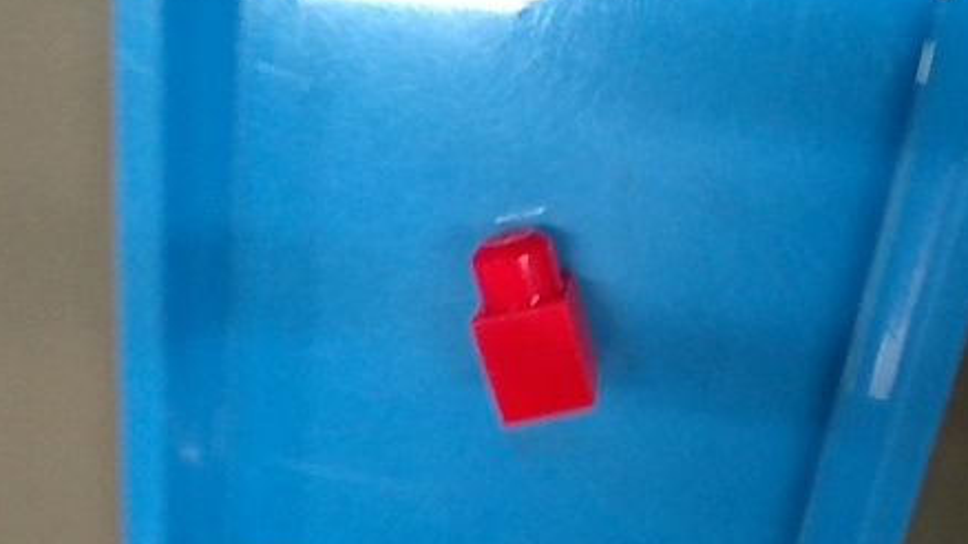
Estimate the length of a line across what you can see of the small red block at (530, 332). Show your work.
True size ≈ 6.0 cm
Edges: (504, 233), (553, 419)
Size in pixels = √((553 - 504)² + (419 - 233)²) = 192 px
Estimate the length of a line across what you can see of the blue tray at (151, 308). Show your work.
True size ≈ 26.2 cm
Edges: (117, 204), (963, 345)
Size in pixels = √((963 - 117)² + (345 - 204)²) = 858 px
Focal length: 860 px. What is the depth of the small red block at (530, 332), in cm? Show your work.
Distance from the camera = focal length × true size / size in pixels = 860 × 6.0 / 192 = 26.9 cm
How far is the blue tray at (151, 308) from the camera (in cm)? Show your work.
Distance from the camera = focal length × true size / size in pixels = 860 × 26.2 / 858 = 26.3 cm
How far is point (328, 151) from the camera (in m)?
0.278
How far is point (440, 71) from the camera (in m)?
0.270
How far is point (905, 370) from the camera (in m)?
0.274
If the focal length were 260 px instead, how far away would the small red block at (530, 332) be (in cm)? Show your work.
Distance from the camera = focal length × true size / size in pixels = 260 × 6.0 / 192 = 8.1 cm
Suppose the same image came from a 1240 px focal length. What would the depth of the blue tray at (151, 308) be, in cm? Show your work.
Distance from the camera = focal length × true size / size in pixels = 1240 × 26.2 / 858 = 37.9 cm
